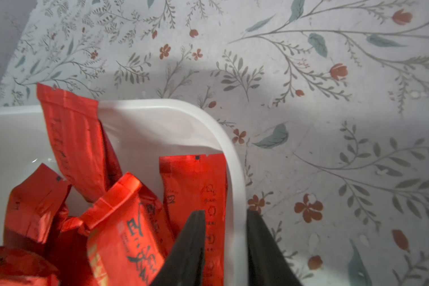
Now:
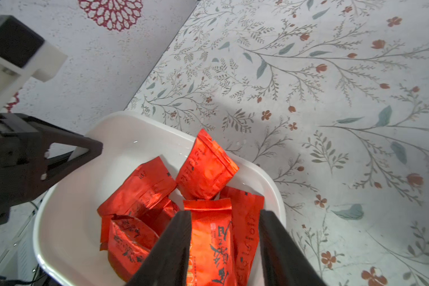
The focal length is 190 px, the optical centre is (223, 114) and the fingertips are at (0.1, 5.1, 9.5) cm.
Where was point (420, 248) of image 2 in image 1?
[353, 152]
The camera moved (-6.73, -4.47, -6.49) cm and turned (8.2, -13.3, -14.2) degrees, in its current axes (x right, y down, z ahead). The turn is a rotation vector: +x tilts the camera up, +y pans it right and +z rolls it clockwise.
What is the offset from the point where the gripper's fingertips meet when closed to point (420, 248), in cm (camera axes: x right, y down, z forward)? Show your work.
Match in image 1: (353, 152)
Lens distortion: small
Without the rotation = (353, 152) rotated by (-8.2, 13.3, 14.2) degrees = (420, 240)
Parallax in y = 240 - 248 = -8 px, too small to triangulate
Depth: about 16.3 cm
Right of the camera: about 16.9 cm
Down from the camera: about 10.8 cm
From the fingertips = (right, down, depth) - fingertips = (16.9, 10.8, 16.3) - (0.1, 5.1, 9.5) = (16.8, 5.7, 6.8) cm
Would closing now pinch that exact spot? no
